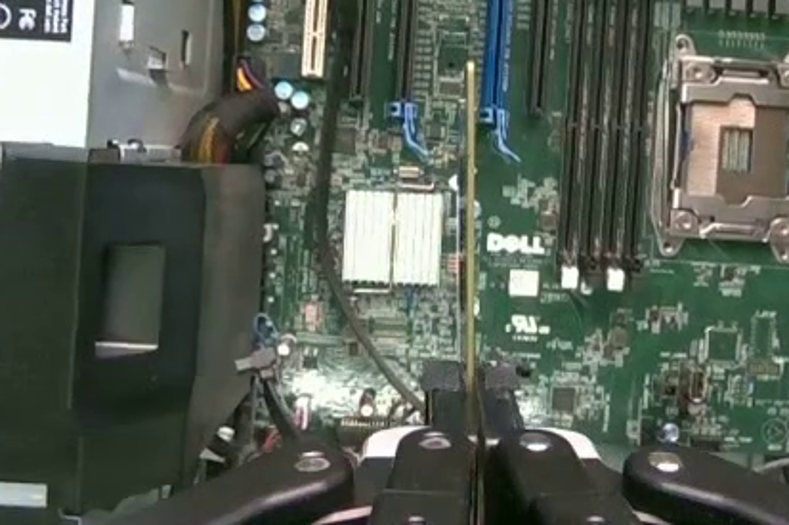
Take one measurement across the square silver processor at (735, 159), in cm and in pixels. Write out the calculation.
Physical span ≈ 8.4 cm
Opposite edges: (731, 240), (742, 60)
Span in the image = √((742 - 731)² + (240 - 60)²) = 180 px
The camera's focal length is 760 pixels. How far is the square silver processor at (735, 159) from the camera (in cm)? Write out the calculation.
Distance = focal length × physical span / span in the image = 760 × 8.4 / 180 = 35.5 cm
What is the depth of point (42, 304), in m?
0.20
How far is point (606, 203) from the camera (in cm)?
35.0
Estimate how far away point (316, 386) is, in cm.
34.9
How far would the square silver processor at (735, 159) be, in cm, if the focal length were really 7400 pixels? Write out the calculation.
Distance = focal length × physical span / span in the image = 7400 × 8.4 / 180 = 345.3 cm
